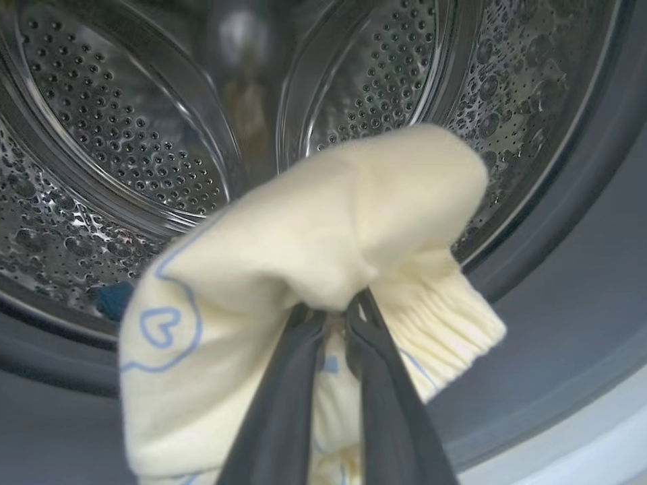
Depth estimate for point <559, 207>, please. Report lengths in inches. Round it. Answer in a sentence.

The depth is 6 inches.

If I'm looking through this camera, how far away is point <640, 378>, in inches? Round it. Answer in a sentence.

The depth is 6 inches.

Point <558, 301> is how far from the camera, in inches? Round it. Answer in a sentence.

I'd say 5 inches.

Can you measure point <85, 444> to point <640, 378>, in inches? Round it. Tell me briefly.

Just about 9 inches.

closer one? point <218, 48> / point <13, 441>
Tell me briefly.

point <13, 441>

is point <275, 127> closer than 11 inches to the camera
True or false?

false

